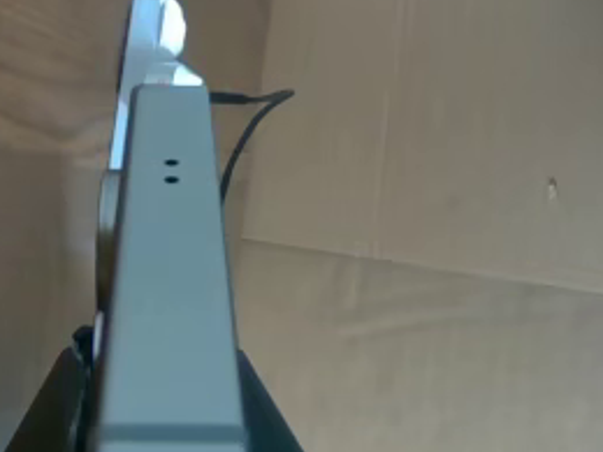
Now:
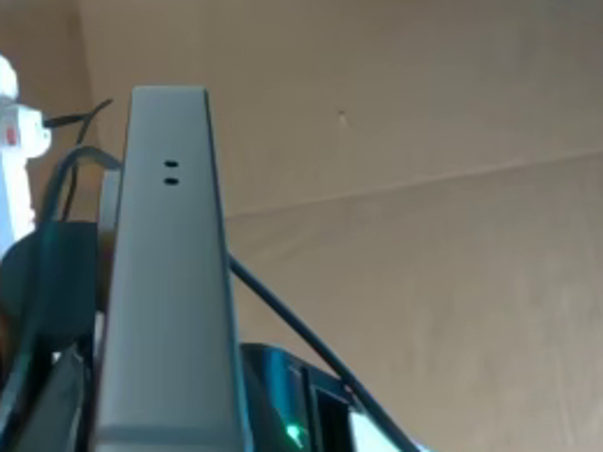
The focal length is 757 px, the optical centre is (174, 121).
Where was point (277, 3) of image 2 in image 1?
[509, 29]
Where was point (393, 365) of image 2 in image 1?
out of view
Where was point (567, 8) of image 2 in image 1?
out of view
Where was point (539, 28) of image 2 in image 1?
out of view
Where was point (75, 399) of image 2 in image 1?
on the gripper
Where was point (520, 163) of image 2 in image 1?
out of view
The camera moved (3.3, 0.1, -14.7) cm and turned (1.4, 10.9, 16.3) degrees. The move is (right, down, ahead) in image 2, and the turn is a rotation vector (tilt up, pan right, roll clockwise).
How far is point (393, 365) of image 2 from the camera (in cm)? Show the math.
Same point in image 1: out of view, so can't triangulate
Estimated depth: about 102.6 cm
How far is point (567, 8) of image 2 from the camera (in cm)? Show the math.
Same point in image 1: out of view, so can't triangulate
Estimated depth: about 102.7 cm
